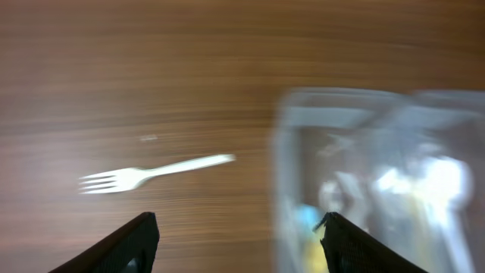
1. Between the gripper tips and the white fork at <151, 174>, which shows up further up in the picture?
the white fork at <151, 174>
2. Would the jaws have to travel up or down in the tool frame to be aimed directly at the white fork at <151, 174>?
down
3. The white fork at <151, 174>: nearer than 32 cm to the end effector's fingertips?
yes
